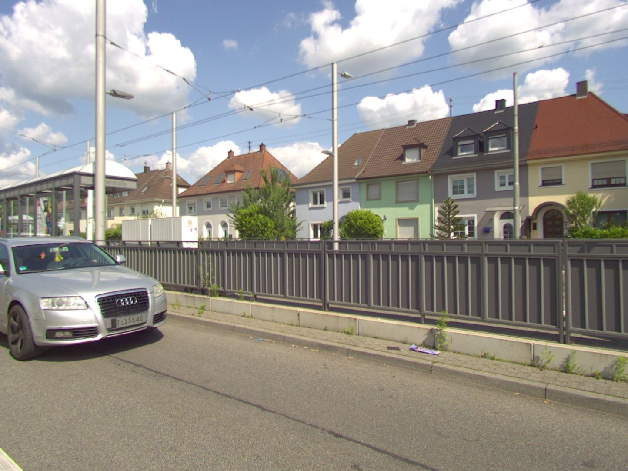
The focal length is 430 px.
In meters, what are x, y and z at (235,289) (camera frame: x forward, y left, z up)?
(7.19, 1.32, -0.87)

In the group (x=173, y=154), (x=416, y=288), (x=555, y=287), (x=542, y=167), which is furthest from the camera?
(x=542, y=167)

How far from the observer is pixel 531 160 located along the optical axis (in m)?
28.2

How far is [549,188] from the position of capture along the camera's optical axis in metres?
28.2

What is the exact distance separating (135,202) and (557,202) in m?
46.9

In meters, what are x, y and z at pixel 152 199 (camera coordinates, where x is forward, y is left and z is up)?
(53.10, 20.27, 4.33)

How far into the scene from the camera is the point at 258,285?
6.86 meters

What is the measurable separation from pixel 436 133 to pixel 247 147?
957 inches

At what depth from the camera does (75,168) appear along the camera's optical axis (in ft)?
38.5

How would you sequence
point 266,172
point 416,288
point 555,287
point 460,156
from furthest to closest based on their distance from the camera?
point 266,172 > point 460,156 > point 416,288 > point 555,287

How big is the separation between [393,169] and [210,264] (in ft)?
94.9

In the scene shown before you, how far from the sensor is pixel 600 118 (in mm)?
28748

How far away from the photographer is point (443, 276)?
16.4ft

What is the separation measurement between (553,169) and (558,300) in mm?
27480

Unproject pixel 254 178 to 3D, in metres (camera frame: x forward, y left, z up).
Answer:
(45.08, 6.30, 5.80)

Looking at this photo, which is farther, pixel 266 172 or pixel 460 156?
pixel 266 172

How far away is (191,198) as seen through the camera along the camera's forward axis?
48124 millimetres

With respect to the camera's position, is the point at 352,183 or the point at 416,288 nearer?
the point at 416,288

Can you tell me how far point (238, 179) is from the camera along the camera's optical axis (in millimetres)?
46578

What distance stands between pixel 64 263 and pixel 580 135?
3053 cm

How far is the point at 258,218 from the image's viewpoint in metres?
36.2

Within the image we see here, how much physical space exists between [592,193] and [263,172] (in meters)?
24.4

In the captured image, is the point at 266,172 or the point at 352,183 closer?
the point at 352,183
